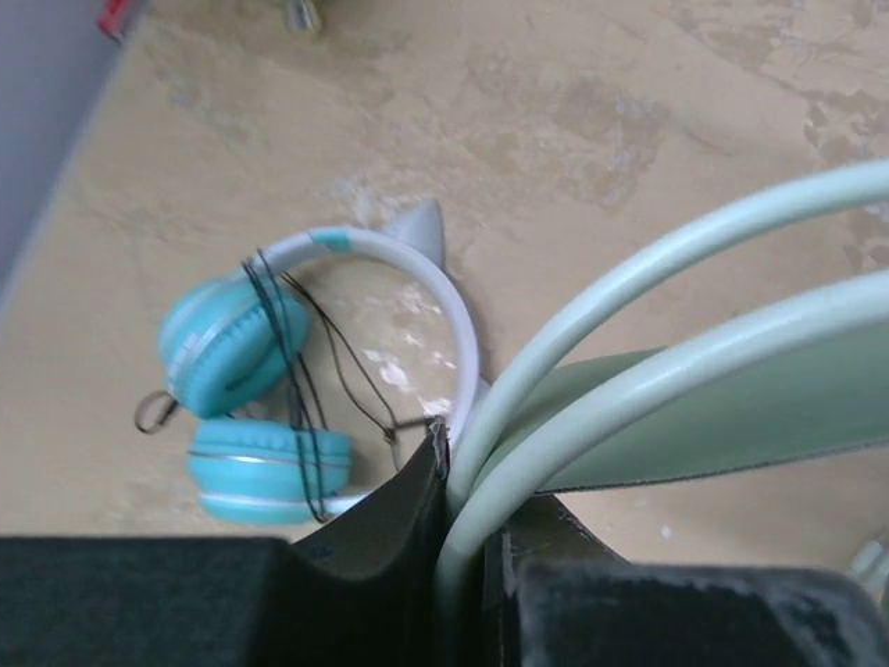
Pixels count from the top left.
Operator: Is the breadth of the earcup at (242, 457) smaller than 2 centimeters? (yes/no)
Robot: no
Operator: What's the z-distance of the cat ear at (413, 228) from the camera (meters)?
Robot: about 0.374 meters
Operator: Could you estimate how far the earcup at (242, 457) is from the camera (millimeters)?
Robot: about 311 millimeters
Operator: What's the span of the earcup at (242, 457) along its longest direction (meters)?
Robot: about 0.084 meters
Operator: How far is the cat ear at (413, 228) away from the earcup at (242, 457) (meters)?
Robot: about 0.166 meters
